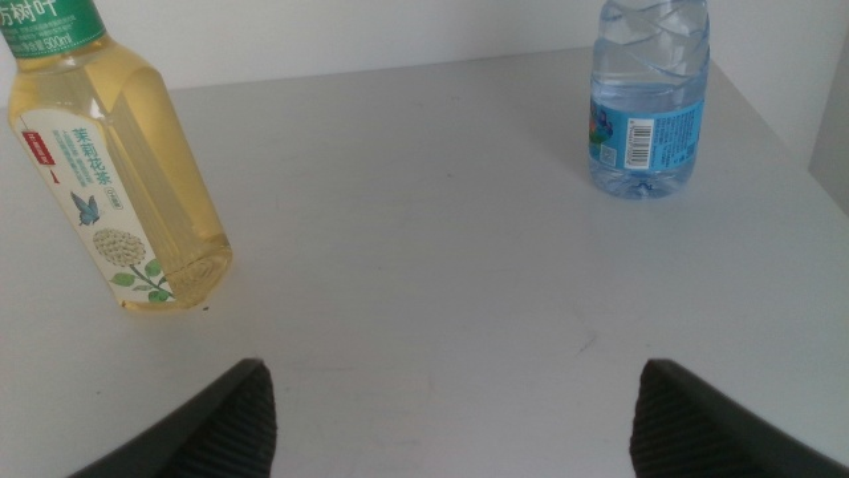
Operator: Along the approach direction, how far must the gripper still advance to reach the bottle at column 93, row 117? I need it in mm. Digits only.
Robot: 173
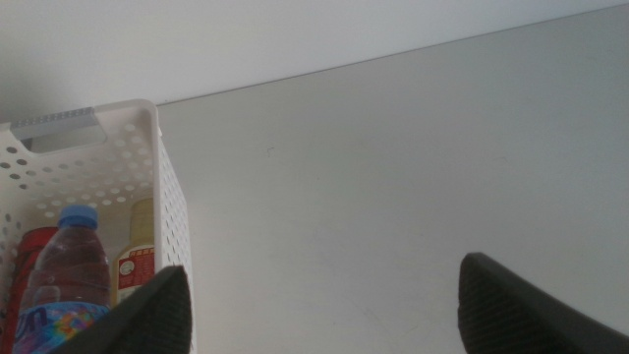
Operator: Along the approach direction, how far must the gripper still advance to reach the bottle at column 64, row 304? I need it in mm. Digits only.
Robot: 163
